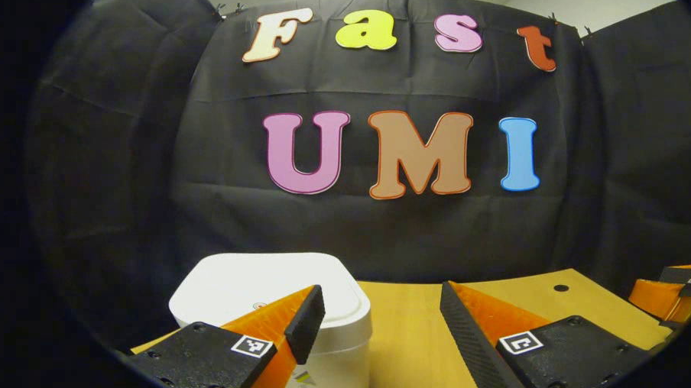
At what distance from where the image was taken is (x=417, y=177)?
0.70m

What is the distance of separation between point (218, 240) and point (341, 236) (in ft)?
1.64

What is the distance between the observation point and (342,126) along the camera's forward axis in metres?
0.71

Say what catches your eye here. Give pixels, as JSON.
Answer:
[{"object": "bin", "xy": [322, 344]}]

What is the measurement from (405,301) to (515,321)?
2.044 feet

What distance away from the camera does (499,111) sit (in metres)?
0.62

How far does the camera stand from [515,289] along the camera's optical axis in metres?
0.57

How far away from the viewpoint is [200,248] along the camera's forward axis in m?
0.86

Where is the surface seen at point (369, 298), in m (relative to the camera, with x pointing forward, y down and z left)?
(0.659, 0.355, -0.060)

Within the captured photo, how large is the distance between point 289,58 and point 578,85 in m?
1.10

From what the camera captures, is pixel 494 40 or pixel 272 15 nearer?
pixel 494 40

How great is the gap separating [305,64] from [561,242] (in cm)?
117.2

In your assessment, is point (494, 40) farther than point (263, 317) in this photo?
Yes

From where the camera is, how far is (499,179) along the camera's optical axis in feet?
2.14

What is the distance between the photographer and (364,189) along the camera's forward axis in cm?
73.9

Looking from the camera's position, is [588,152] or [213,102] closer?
[588,152]

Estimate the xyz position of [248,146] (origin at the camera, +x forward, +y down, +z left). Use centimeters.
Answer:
(78.4, -17.9, 34.3)

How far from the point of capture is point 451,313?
0.388 ft
